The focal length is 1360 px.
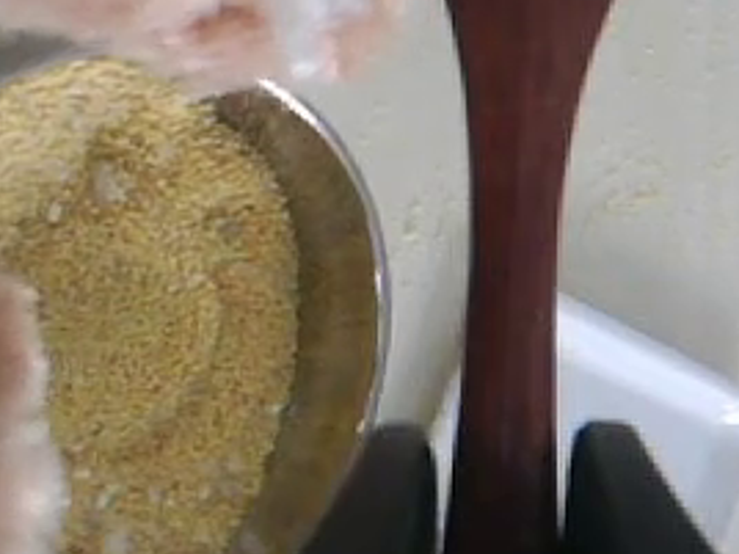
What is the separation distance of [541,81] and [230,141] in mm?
196

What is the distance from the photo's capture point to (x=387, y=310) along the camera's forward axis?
0.31 m

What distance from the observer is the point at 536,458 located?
102mm

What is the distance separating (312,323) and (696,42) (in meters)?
0.23

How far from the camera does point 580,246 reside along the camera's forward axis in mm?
458

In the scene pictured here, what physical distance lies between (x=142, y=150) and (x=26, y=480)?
165 mm

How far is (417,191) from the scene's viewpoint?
39.9 centimetres

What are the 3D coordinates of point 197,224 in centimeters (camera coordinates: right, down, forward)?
(-3.7, -1.2, 29.9)

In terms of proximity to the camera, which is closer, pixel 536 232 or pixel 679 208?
pixel 536 232

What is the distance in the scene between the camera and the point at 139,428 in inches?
11.84

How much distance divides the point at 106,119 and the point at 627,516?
0.20 meters

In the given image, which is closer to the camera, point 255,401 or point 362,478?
point 362,478

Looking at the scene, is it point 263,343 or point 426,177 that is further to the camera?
point 426,177

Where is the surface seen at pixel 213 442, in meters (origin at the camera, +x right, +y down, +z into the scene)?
(-0.034, 0.036, 0.311)

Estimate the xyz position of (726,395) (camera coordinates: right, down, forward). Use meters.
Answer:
(0.139, 0.046, 0.524)

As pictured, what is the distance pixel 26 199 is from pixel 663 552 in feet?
0.67

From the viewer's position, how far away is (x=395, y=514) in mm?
101

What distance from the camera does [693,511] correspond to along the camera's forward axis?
0.55 meters

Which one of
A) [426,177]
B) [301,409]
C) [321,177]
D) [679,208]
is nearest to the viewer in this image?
[321,177]

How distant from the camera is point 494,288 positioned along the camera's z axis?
4.14 inches

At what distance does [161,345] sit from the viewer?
302 millimetres

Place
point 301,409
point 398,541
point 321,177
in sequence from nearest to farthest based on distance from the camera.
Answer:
point 398,541 → point 321,177 → point 301,409

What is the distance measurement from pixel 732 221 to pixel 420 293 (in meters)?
0.17
